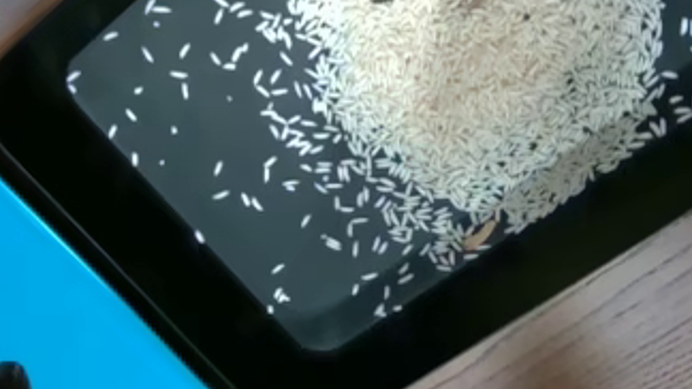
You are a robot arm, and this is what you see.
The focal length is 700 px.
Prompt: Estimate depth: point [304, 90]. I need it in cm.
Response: Around 26.9 cm.

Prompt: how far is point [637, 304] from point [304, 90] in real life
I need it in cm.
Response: ~16.7 cm

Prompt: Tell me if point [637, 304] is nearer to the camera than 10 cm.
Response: nope

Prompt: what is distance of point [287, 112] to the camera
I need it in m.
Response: I'd say 0.274 m.

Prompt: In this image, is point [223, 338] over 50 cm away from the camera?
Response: nope

